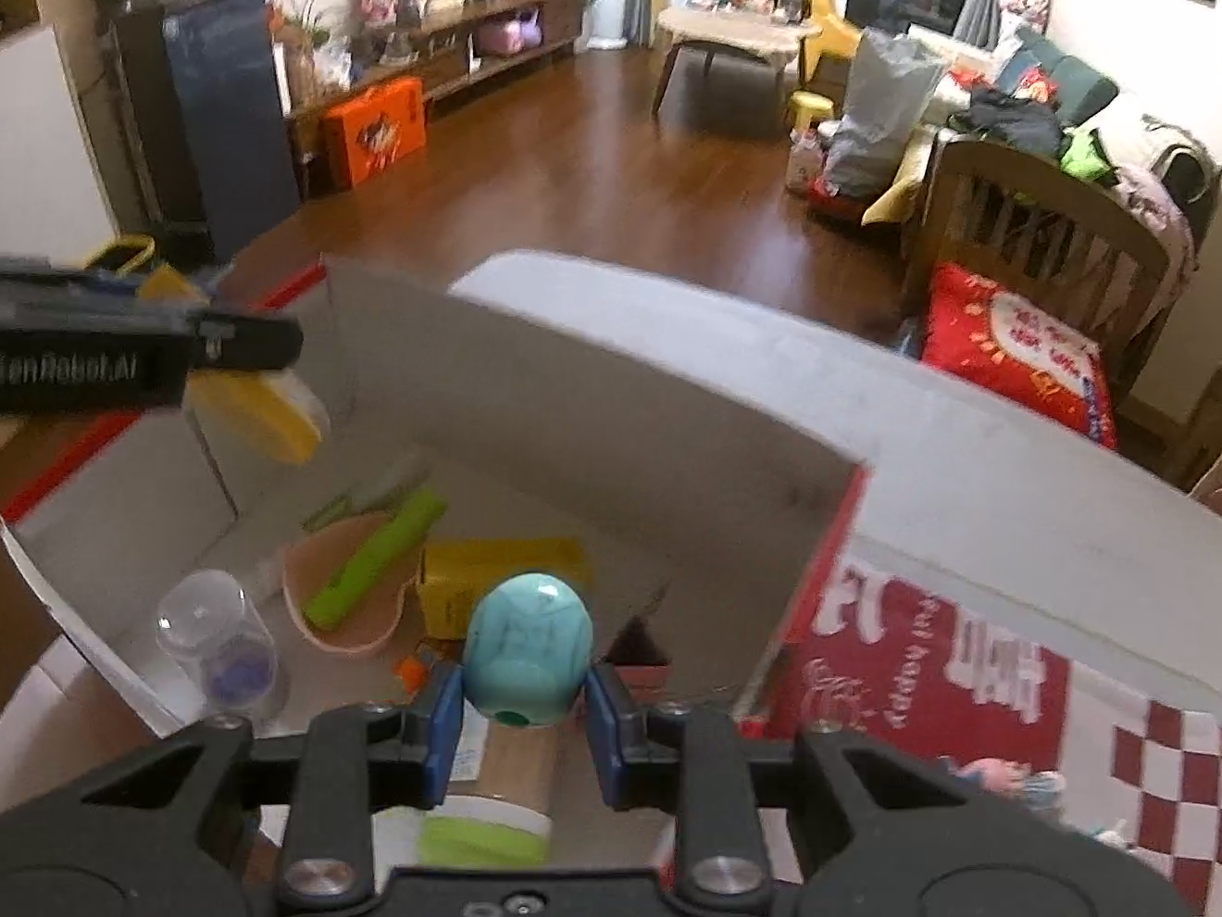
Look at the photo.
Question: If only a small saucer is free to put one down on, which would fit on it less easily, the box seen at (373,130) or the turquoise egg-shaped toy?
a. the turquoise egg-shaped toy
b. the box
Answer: b

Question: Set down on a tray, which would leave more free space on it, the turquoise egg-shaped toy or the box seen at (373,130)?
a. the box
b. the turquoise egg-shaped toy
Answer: b

